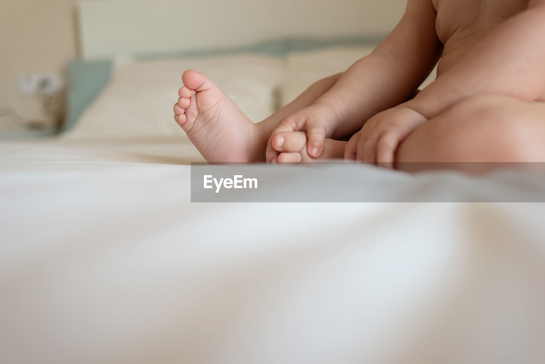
Is it the white pillow located at x=159, y=95 or the electrical outlet located at x=40, y=83 that's farther from the camera?
the electrical outlet
